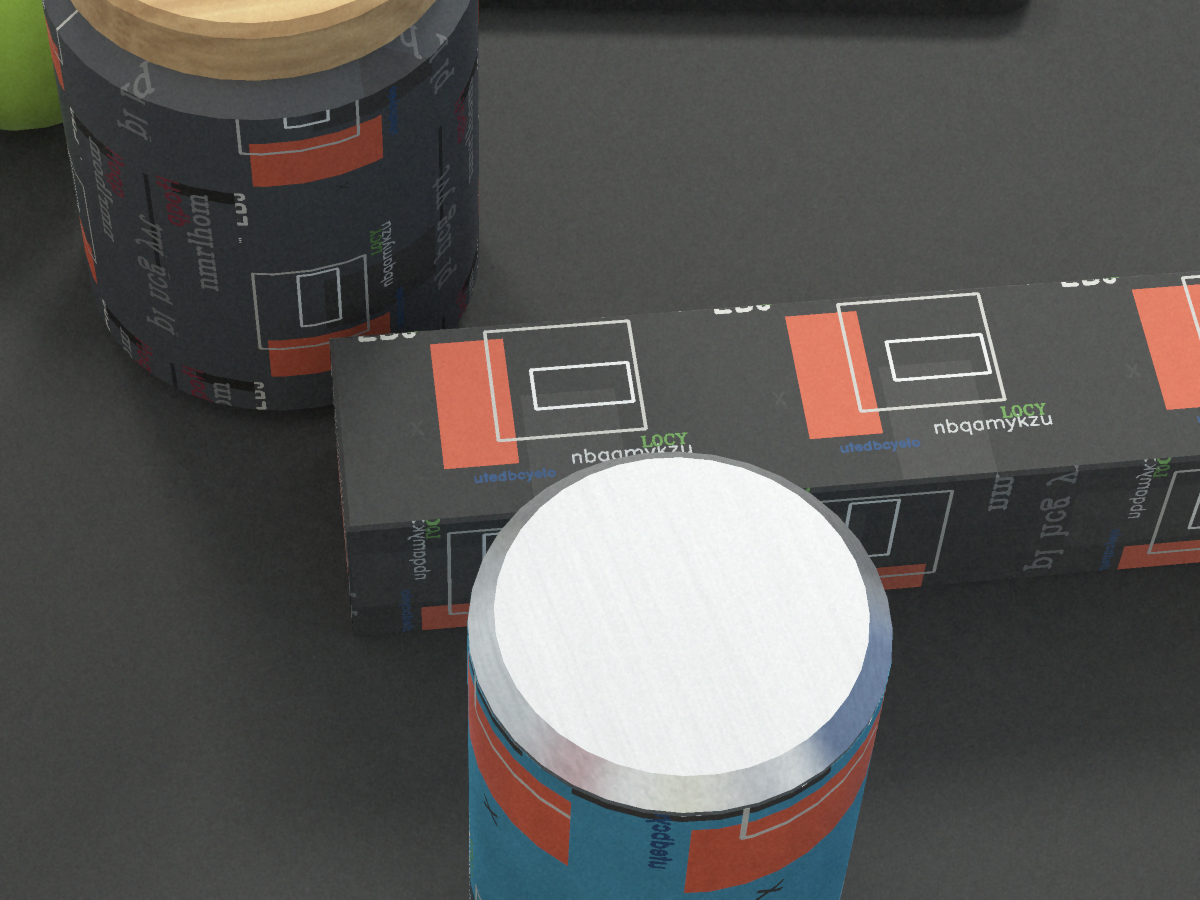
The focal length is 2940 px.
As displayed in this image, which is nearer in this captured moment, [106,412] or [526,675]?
[526,675]

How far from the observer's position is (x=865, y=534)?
22.99 inches

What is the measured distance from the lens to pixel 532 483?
56.8 cm

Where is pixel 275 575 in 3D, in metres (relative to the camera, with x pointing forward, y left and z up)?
(0.600, 0.066, -0.026)

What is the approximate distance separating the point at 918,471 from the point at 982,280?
0.092m

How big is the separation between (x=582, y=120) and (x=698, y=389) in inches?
4.51

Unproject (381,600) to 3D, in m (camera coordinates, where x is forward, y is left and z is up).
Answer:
(0.582, 0.043, -0.030)

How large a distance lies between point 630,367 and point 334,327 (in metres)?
0.062

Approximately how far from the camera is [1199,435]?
0.580 metres

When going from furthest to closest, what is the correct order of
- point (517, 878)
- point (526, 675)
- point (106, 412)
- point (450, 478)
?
point (106, 412) > point (450, 478) > point (517, 878) > point (526, 675)

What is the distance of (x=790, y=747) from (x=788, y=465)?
139mm

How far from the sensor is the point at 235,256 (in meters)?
0.575

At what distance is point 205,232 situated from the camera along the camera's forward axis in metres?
0.571

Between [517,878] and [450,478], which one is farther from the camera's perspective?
[450,478]

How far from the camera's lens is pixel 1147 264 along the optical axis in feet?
2.149

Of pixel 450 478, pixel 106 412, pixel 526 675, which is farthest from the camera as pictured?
pixel 106 412

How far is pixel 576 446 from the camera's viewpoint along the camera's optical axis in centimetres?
57.3

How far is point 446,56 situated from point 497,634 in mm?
151

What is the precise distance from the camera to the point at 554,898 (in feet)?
1.552

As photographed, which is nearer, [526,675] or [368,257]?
[526,675]

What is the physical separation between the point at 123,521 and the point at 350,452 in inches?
2.48

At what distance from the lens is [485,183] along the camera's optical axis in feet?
2.174

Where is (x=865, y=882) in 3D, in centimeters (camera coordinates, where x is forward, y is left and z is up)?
(56.4, -5.1, -8.3)
